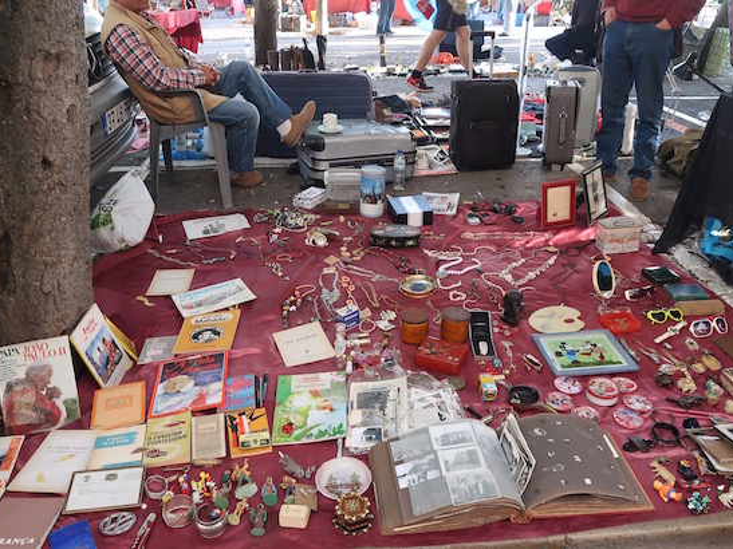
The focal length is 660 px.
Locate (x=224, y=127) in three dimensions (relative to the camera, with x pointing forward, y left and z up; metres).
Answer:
(4.97, 1.07, 1.11)

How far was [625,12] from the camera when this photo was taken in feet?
15.9

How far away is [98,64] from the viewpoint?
15.0 feet

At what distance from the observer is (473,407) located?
282 centimetres

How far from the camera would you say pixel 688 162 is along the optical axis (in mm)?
5360

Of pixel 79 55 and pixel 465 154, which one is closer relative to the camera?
pixel 79 55

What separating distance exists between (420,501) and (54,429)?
155 centimetres

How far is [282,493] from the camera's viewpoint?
7.84 feet

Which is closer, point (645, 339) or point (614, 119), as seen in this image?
point (645, 339)

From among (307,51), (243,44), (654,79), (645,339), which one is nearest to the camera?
(645,339)

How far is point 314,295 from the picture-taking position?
3735 millimetres

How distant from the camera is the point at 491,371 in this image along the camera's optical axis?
120 inches

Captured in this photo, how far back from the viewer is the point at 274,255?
4.20 meters

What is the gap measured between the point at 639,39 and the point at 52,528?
4760mm

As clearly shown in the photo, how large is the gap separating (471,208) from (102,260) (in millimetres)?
2589

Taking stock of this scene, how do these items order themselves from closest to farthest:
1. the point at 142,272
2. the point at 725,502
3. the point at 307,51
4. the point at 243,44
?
the point at 725,502, the point at 142,272, the point at 307,51, the point at 243,44

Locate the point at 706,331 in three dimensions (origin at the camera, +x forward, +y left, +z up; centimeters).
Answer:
(336, -175, -29)

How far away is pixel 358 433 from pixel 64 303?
1369 mm

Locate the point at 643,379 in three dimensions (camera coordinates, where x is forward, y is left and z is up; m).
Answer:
(3.02, -1.28, -0.49)

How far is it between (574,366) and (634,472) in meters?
0.66

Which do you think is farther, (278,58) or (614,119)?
(278,58)

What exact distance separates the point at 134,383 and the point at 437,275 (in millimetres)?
1846

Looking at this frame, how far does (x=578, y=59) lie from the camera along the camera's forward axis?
7542 mm
